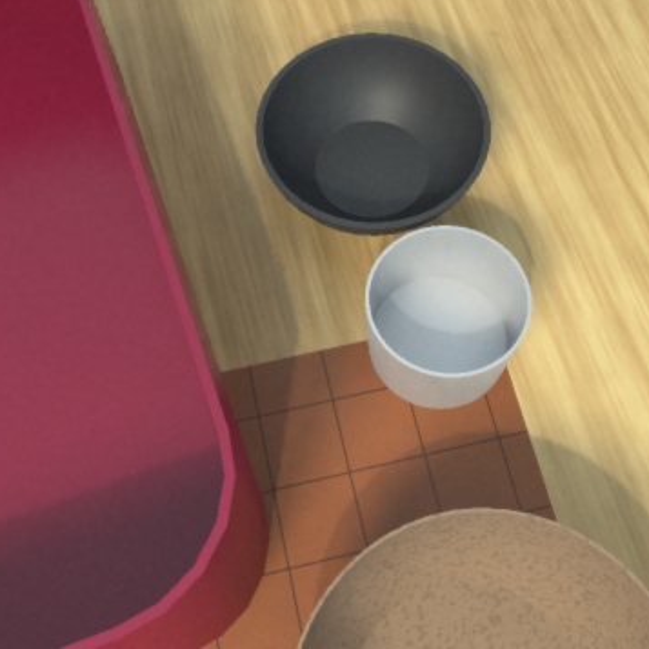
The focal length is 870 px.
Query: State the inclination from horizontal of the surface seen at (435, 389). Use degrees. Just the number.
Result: 88
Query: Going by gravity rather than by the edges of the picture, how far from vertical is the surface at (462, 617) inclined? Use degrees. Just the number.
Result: 90
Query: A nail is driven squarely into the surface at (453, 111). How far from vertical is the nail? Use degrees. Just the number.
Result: 61
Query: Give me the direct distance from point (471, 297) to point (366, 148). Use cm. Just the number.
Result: 9
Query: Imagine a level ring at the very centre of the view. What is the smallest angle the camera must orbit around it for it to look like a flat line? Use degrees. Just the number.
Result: 67
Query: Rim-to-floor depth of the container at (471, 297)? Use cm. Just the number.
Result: 4
